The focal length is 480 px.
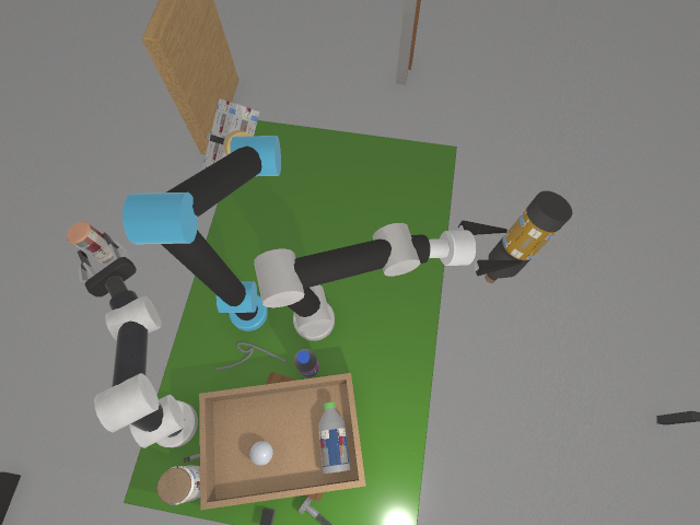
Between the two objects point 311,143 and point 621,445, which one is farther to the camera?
point 621,445

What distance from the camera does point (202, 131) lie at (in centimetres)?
237.4

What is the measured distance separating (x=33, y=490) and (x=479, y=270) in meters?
2.03

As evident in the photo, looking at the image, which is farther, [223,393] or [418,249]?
[223,393]

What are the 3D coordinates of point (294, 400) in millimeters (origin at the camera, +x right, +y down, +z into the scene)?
(-144, 361, 1244)

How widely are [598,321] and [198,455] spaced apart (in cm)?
183.3

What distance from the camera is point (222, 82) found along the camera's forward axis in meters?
2.52

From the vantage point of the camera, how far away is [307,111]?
2670mm

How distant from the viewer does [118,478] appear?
197.1 centimetres

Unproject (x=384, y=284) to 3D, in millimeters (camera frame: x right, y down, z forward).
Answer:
(98, 64, 1364)

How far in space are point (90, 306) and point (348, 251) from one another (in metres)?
1.75

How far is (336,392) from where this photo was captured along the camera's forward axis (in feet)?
4.10

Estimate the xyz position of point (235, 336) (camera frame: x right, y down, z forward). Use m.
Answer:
(-0.315, 0.203, 1.314)

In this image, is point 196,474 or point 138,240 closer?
point 138,240

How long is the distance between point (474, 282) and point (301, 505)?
4.630 feet

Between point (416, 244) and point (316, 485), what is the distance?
63.6 cm

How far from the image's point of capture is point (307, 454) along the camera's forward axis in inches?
47.03

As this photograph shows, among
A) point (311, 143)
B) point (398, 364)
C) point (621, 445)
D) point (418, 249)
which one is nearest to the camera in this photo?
point (418, 249)

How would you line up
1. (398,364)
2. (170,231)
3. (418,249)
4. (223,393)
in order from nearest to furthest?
1. (170,231)
2. (418,249)
3. (223,393)
4. (398,364)

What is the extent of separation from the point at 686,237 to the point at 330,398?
6.822ft

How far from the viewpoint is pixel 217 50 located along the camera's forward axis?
239.5 cm

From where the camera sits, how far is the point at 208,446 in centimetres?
115.8

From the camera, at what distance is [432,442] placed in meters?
2.01
